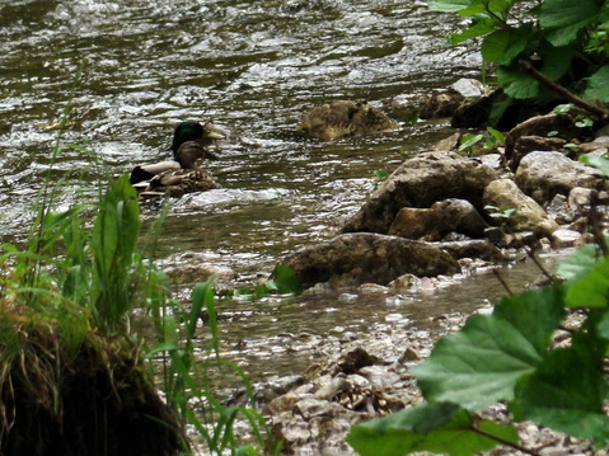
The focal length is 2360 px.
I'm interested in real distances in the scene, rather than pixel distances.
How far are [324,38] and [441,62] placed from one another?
7.03 ft

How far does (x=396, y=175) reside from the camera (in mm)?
8268

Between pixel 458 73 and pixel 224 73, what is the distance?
1.86m

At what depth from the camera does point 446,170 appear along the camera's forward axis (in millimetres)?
8367

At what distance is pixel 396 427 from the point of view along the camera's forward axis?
317 centimetres

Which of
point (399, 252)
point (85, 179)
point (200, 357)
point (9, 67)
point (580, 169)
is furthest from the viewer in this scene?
point (9, 67)

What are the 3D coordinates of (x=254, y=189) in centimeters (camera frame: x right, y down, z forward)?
(-21, -16, 1020)

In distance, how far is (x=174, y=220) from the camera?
956cm

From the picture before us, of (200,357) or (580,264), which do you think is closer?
(580,264)

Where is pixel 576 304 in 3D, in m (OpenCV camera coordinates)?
(0.36, 0.10, 3.18)

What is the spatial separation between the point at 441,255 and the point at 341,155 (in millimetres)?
3783

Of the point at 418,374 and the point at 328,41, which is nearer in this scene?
the point at 418,374

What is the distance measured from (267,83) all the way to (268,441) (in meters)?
9.99

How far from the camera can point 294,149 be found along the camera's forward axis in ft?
38.1

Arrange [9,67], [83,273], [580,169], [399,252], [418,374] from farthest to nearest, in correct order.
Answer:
[9,67], [580,169], [399,252], [83,273], [418,374]

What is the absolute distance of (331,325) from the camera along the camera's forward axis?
6.37 metres

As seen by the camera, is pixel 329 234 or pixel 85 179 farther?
pixel 85 179

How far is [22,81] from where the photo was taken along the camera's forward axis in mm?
15155

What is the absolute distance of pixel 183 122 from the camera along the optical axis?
39.1 ft

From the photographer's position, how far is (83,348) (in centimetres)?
380

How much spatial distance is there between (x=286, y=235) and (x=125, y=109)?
5293 mm

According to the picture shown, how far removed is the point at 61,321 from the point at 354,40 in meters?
12.6

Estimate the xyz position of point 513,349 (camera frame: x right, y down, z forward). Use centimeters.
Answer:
(28, 16, 317)
